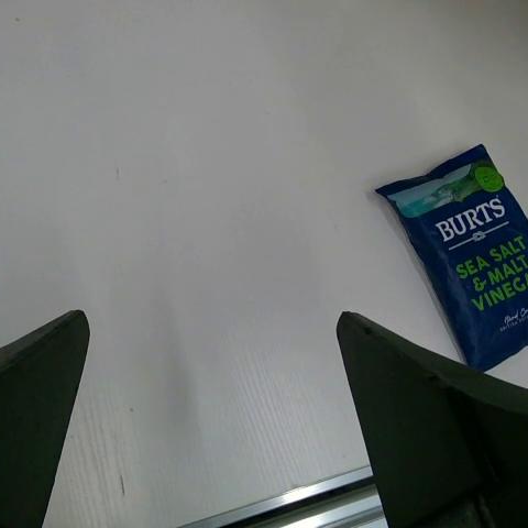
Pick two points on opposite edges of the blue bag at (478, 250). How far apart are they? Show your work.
Physical span ≈ 18.6 cm
Endpoints: (436, 169), (527, 344)
Span in the image = √((527 - 436)² + (344 - 169)²) = 197 px
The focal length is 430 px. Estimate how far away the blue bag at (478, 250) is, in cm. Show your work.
Depth = focal length × physical span / span in the image = 430 × 18.6 / 197 = 40.6 cm
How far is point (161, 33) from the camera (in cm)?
46.3
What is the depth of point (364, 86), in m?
0.469
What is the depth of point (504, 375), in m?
0.396
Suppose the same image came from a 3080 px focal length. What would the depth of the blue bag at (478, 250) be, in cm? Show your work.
Depth = focal length × physical span / span in the image = 3080 × 18.6 / 197 = 290.8 cm
